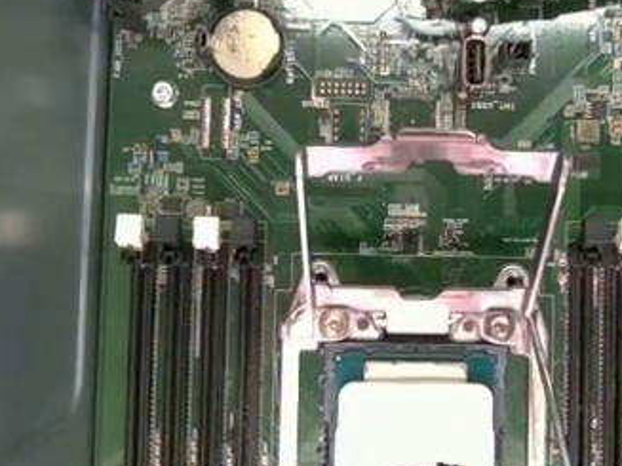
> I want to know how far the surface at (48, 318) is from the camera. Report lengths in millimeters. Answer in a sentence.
The z-distance from the camera to the surface at (48, 318) is 197 millimetres.
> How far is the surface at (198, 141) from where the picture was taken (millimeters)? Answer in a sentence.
Seen from the camera, the surface at (198, 141) lies at a depth of 222 millimetres.
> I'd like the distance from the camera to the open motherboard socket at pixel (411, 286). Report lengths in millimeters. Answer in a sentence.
In this image, the depth of the open motherboard socket at pixel (411, 286) is roughly 217 millimetres.
